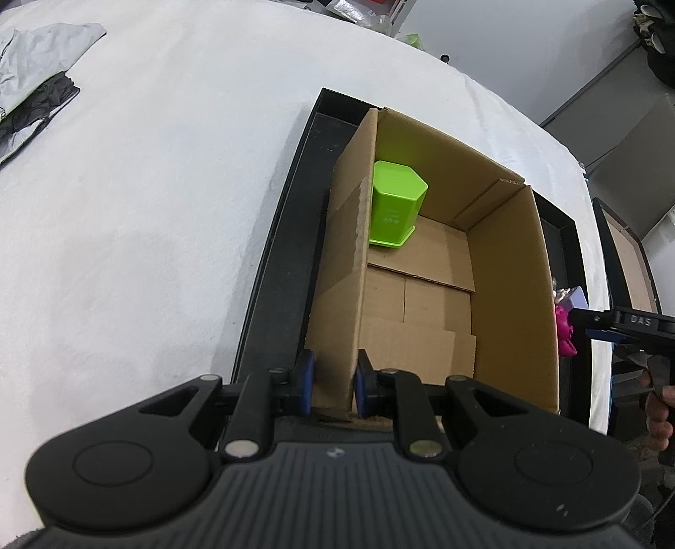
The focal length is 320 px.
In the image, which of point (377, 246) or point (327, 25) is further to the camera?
point (327, 25)

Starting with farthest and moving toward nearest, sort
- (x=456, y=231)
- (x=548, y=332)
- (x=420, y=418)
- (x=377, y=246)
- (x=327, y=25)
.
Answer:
(x=327, y=25) > (x=456, y=231) > (x=377, y=246) > (x=548, y=332) > (x=420, y=418)

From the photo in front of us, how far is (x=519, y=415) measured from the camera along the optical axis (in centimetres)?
6.6

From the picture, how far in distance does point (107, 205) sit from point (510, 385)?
0.352 m

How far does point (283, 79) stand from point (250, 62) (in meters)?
0.054

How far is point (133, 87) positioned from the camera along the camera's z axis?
0.255 m

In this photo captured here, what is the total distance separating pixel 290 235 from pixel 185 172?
0.111m

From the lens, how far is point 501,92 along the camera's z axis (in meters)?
1.213

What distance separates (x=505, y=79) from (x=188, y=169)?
158.1 cm

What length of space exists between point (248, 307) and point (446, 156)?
0.590 ft

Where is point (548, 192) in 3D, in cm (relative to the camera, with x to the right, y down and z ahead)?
(34.9, -14.7, 41.7)

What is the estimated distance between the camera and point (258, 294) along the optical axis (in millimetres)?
228

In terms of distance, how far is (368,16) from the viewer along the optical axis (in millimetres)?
1085

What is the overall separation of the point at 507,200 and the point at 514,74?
1.447 m

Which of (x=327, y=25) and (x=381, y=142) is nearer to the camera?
(x=381, y=142)

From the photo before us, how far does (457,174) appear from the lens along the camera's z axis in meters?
0.225

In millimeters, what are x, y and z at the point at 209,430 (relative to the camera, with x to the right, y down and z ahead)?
(-35, 40, 75)

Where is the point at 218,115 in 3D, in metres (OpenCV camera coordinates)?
(-0.118, -0.169, 0.272)

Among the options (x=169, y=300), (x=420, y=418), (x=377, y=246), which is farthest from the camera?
(x=377, y=246)

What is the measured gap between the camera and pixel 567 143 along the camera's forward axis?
1.121m

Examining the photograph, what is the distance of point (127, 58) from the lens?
0.265m

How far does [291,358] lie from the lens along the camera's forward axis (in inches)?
8.71

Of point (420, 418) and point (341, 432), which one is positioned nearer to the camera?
point (420, 418)
